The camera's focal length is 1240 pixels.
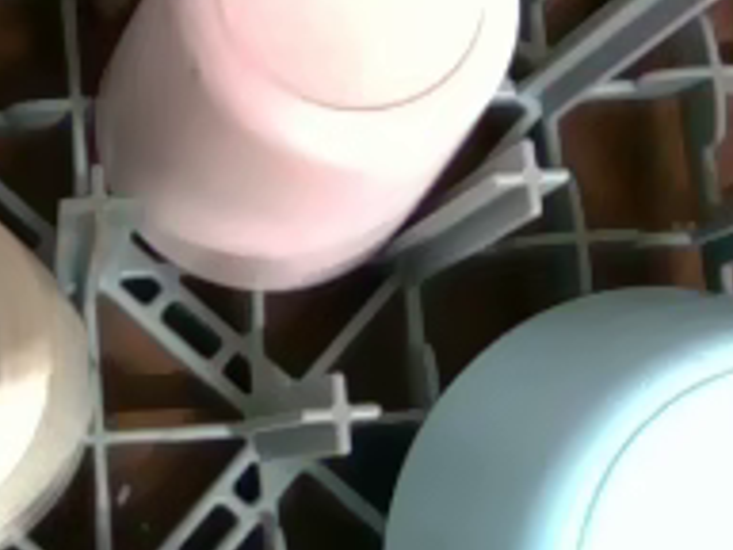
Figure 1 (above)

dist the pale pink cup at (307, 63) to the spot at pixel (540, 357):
0.073 meters
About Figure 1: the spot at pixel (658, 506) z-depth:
0.211 meters
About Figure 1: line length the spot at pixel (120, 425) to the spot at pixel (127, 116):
0.078 meters
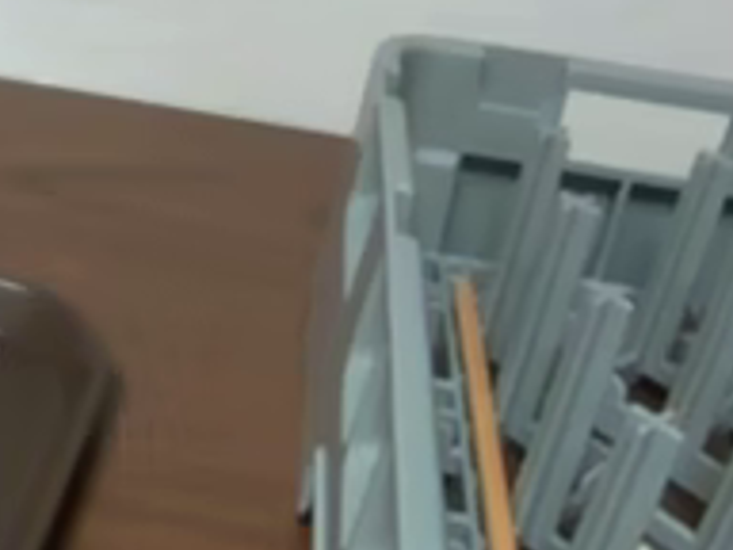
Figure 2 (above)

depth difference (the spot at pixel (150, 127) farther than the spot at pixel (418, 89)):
0.126 meters
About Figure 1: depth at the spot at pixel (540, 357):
0.238 meters
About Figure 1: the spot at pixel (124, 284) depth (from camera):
0.287 meters
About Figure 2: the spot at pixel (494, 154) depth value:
0.485 meters
